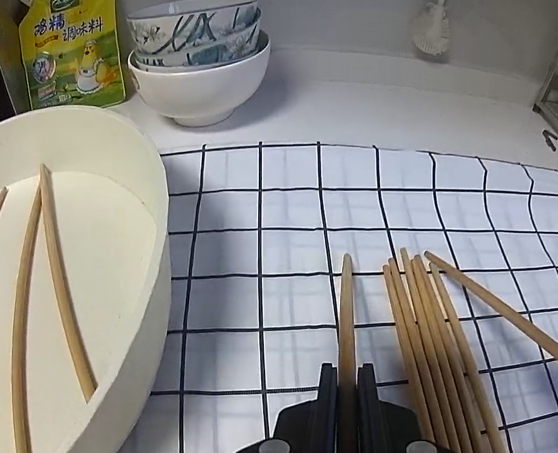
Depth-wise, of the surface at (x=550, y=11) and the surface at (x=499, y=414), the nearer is the surface at (x=499, y=414).
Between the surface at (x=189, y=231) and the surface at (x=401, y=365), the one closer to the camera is the surface at (x=401, y=365).
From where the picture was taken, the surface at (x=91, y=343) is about 194 mm away.
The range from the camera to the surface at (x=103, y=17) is 350 mm.
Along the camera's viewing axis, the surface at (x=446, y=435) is 175 mm out.
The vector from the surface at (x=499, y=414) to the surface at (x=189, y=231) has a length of 241 mm.
